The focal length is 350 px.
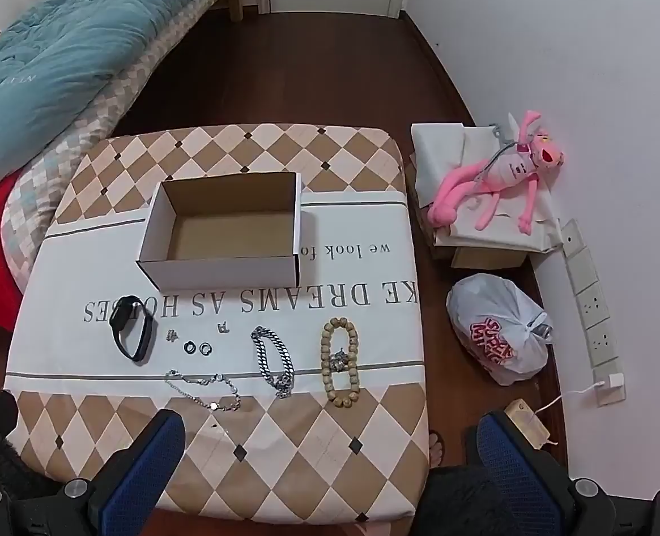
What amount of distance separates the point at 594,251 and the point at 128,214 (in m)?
0.917

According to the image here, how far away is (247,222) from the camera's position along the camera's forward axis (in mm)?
453

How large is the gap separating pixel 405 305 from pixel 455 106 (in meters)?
1.317

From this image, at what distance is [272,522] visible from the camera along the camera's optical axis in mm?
289

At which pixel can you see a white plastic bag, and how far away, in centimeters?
(501, 330), 68.9 centimeters

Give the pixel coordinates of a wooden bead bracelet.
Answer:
[341,361]

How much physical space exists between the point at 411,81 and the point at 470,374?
1.370m

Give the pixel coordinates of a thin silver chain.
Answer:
[203, 388]

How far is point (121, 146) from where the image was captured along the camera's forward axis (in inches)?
20.94

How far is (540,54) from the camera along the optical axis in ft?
2.363

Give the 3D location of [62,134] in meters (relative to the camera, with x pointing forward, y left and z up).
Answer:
(0.531, 0.551, 0.302)

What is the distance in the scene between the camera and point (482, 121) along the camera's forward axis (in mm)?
1145

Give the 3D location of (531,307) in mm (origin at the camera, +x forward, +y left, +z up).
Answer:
(721, -472, -80)

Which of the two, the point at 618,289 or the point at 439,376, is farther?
the point at 439,376

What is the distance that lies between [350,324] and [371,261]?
0.091 metres

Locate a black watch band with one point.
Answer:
(131, 327)

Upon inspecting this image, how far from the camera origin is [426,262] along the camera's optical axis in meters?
0.970

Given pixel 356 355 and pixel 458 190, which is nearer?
pixel 356 355

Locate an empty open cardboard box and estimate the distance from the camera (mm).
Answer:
(226, 230), 446 mm

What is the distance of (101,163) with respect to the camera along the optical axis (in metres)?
0.513

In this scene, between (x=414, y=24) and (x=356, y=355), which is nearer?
(x=356, y=355)

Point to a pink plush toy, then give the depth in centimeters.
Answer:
(497, 177), 82.6 centimeters

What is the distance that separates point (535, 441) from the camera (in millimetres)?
638
